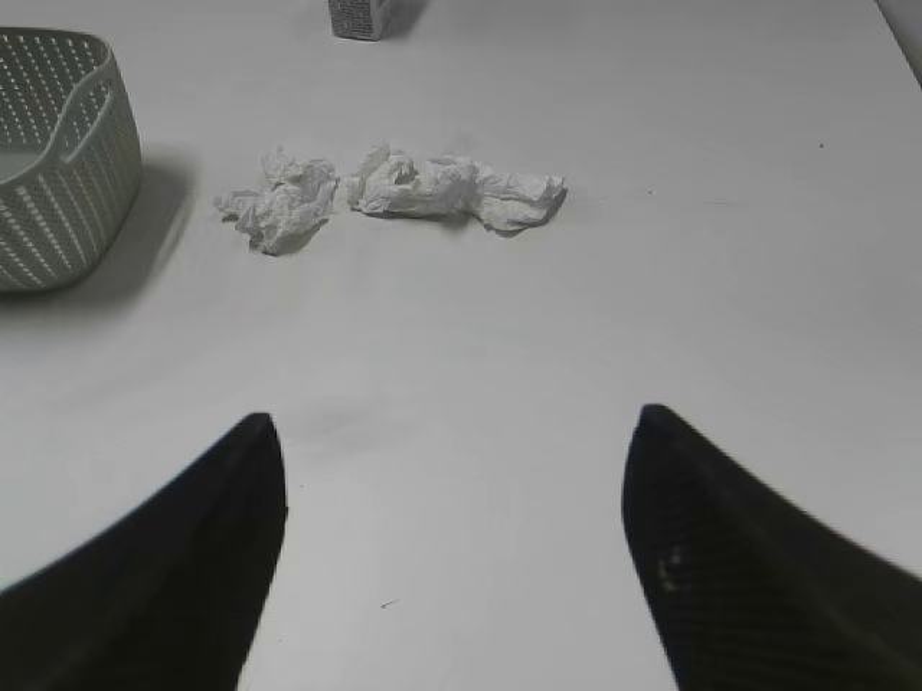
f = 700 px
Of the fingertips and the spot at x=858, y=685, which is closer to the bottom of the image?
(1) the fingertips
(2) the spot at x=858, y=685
(2)
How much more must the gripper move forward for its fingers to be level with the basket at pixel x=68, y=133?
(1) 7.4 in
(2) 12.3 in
(2)
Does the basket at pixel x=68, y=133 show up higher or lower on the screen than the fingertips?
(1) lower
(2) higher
(2)
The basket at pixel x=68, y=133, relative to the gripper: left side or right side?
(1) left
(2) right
(1)
